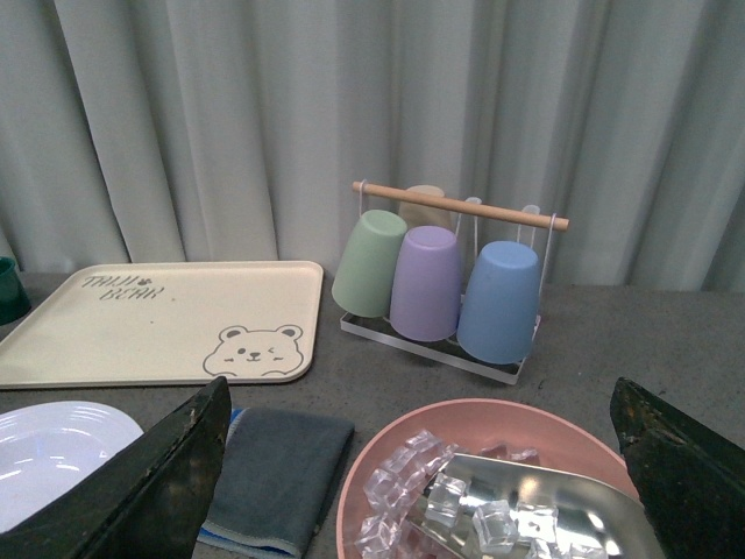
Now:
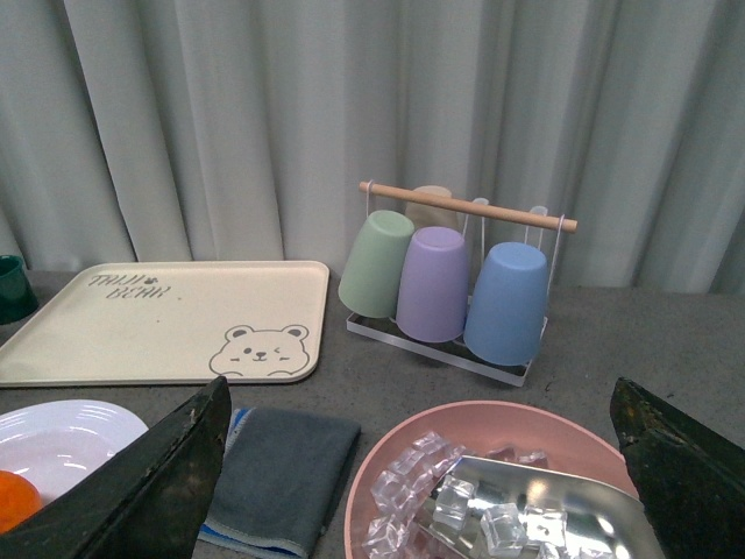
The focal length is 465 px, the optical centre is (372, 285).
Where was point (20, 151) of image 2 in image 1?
[11, 153]
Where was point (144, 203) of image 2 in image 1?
[138, 204]
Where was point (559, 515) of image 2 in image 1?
[550, 511]
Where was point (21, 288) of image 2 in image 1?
[14, 289]
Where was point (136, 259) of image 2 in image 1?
[130, 260]
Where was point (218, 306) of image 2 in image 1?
[212, 307]
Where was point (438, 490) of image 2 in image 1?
[430, 488]
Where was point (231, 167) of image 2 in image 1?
[224, 167]
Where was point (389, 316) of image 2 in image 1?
[383, 315]
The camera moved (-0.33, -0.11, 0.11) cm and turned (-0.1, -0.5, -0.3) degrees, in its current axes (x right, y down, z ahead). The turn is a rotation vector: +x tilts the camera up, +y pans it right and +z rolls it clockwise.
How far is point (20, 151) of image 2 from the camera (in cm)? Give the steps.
Match in image 1: (11, 153)
Lens distortion: small
Corrected for the turn = (11, 153) rotated by (0.1, 0.5, 0.3) degrees = (18, 151)
Shift in x = 18 − 20 = -2 px, too small to triangulate
Depth by eye ≈ 62.8 cm
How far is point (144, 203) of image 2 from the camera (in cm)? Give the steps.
Match in image 1: (138, 204)
Lens distortion: small
Corrected for the turn = (138, 204) rotated by (0.1, 0.5, 0.3) degrees = (143, 202)
Shift in x = 143 − 144 = -1 px, too small to triangulate
Depth by eye ≈ 65.9 cm
